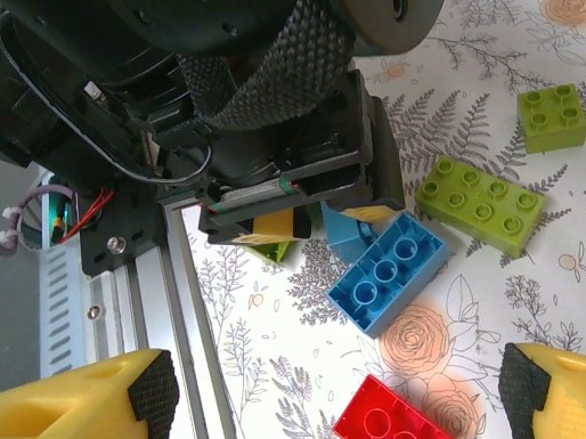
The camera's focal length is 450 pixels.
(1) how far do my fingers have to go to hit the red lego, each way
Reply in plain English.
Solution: 0.032 m to the right, 0.110 m down and 0.067 m forward.
